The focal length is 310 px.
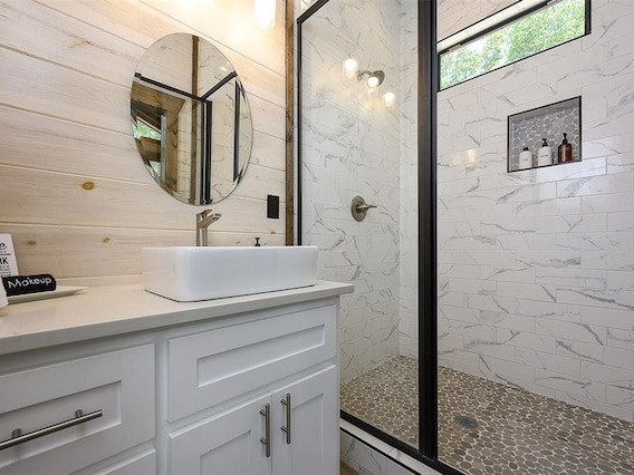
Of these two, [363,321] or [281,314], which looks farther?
[363,321]

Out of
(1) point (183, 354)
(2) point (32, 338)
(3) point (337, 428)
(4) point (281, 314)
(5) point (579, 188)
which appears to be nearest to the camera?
(2) point (32, 338)

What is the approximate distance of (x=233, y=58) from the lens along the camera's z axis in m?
1.39

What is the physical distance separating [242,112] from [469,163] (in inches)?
62.7

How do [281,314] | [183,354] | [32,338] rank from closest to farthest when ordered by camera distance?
[32,338], [183,354], [281,314]

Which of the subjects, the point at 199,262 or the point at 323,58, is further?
the point at 323,58

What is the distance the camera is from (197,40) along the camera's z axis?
126 centimetres

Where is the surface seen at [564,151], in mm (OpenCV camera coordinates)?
(1457, -510, 1837)

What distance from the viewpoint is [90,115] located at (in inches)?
38.9

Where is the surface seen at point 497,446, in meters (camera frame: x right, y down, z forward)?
(0.82, 0.96, 1.42)

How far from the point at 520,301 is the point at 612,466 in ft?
2.87

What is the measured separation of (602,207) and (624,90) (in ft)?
2.01

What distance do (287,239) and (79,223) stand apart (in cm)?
87

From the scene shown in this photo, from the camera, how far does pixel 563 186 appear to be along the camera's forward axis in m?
1.83

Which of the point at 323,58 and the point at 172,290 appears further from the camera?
the point at 323,58

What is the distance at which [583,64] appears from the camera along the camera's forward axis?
5.78 feet

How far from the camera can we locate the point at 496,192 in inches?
81.5

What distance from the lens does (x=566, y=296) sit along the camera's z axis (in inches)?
72.1

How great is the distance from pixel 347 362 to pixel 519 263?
127 cm

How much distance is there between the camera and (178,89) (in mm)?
1216

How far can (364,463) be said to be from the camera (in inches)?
53.0

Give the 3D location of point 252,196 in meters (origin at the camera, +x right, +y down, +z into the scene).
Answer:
(-0.30, -0.19, 1.46)

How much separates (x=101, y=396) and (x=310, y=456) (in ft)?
2.19
